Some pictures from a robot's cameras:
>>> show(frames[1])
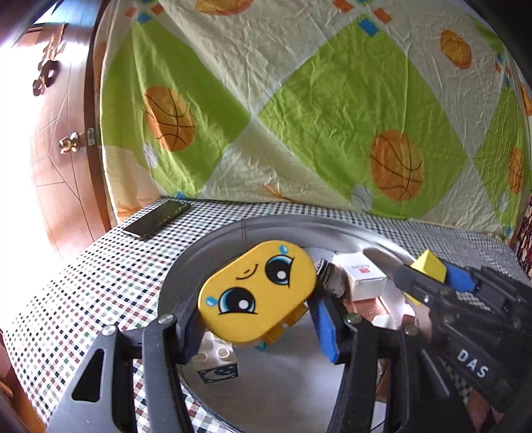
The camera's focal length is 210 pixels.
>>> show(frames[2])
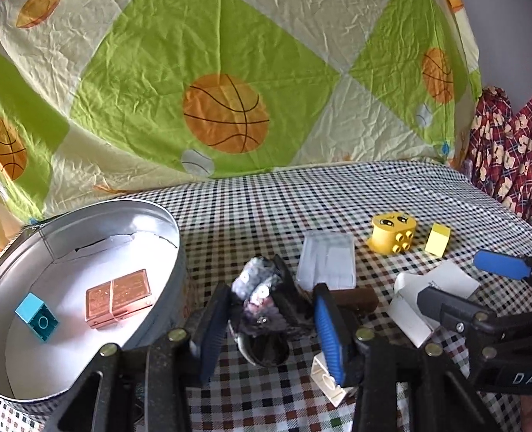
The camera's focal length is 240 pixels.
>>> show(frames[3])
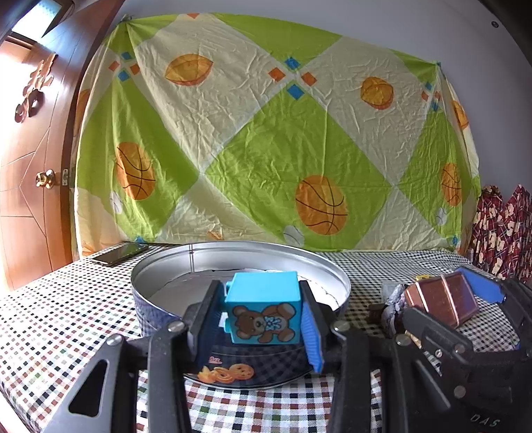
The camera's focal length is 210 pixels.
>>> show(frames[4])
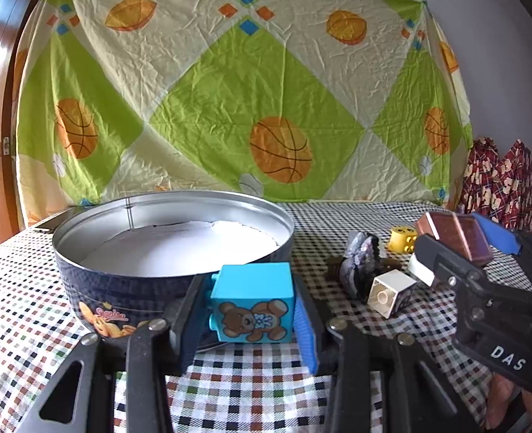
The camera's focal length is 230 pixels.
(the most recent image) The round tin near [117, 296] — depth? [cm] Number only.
11.8
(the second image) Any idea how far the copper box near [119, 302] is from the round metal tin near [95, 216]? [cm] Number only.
15.2
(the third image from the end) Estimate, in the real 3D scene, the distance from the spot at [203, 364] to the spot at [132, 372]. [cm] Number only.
2.7
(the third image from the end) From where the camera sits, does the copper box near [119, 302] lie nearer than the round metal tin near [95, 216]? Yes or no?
yes
